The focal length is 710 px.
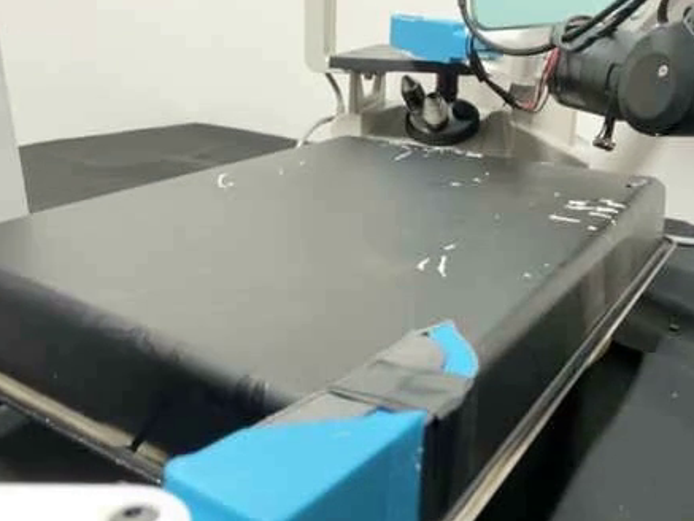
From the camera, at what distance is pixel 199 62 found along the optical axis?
1.107m

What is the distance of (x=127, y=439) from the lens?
0.253m

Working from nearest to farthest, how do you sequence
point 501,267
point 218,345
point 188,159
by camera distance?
1. point 218,345
2. point 501,267
3. point 188,159

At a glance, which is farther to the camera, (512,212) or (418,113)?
(418,113)

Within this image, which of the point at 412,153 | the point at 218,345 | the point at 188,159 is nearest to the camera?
the point at 218,345

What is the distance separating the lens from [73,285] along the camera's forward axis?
0.279 metres

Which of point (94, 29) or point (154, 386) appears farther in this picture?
point (94, 29)

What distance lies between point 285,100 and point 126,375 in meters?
0.839

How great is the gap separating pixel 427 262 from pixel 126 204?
0.171 meters

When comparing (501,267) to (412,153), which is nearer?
(501,267)

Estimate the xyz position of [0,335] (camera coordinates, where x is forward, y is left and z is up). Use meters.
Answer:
(0.291, 0.141, -0.031)

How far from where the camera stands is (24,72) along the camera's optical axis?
98.4 centimetres

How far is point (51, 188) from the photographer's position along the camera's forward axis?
2.627 ft

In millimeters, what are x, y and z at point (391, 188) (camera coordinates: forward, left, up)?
(424, -27, 43)

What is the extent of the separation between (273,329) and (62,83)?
90.7cm

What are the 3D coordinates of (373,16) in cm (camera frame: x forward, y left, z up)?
(90.3, -3.4, 30.8)

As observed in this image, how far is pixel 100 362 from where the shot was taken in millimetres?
257

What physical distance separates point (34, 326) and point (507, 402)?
18.2 centimetres

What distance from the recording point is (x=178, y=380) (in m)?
0.235

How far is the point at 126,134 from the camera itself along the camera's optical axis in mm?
1076

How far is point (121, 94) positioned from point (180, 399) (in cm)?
94.8

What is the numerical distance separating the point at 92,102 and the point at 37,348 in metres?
0.870

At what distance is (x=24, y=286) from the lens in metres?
0.282
